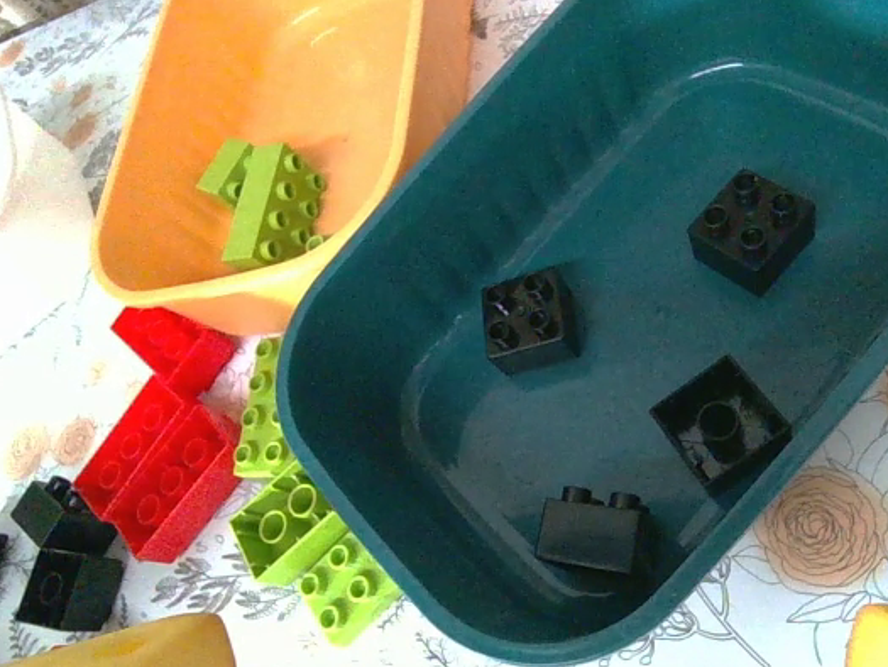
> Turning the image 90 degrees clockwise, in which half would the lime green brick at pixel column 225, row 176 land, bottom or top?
top
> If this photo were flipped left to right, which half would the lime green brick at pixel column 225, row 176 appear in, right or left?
right
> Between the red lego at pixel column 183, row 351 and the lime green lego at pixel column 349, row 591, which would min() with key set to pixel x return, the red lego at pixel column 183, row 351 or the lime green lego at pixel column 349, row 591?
the red lego
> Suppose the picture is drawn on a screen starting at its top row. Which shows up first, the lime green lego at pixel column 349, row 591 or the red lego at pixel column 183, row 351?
the red lego
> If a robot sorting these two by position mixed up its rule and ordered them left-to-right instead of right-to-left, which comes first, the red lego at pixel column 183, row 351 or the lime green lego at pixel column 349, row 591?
the red lego
